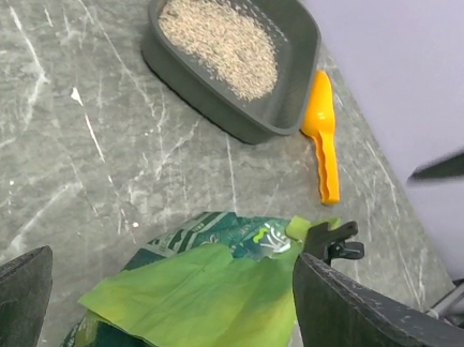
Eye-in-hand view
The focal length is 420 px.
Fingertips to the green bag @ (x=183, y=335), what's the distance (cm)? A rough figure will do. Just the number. 9
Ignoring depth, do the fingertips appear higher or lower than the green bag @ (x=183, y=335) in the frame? higher
